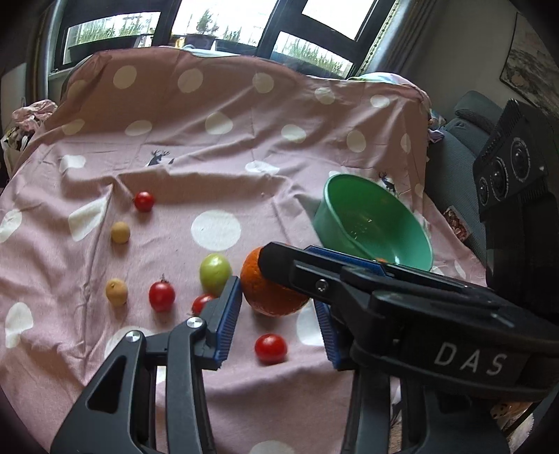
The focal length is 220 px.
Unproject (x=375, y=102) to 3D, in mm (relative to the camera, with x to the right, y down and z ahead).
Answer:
(319, -423, 576)

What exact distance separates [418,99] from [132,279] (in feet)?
2.982

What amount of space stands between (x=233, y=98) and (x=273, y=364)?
55.7 cm

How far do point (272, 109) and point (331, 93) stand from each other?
0.713 feet

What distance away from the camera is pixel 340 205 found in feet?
1.218

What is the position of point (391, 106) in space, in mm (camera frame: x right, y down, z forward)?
(370, -408, 560)

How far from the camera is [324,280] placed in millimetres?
76

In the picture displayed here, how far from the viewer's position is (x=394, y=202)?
0.359m

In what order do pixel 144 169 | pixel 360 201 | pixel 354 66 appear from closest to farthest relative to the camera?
pixel 144 169 → pixel 360 201 → pixel 354 66

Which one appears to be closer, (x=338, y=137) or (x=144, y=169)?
(x=144, y=169)

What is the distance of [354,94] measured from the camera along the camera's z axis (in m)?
0.583

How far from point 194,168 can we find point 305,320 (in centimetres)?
26.7

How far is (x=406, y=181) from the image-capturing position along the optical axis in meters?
0.593

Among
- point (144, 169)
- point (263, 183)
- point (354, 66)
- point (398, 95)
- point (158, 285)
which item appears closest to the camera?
point (158, 285)

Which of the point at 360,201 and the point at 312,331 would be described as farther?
the point at 360,201

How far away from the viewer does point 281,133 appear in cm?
51.5

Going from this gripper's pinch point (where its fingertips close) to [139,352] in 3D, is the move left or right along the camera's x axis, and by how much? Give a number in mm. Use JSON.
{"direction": "left", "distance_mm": 51}

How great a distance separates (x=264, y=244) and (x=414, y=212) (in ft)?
1.803

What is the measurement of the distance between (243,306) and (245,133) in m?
0.388

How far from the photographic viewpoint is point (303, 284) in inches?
3.25

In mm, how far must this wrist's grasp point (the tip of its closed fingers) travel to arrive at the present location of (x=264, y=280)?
27

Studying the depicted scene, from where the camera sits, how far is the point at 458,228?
0.531m

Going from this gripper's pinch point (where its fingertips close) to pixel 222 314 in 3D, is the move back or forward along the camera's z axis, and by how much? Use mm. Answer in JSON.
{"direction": "back", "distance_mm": 49}

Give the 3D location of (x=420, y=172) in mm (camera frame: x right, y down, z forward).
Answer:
(506, -203, 634)

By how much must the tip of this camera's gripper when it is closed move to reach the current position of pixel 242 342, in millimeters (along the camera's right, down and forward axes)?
(-37, 78, 59)

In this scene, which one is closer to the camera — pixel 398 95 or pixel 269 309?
pixel 269 309

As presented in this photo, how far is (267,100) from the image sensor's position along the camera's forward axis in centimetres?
51.0
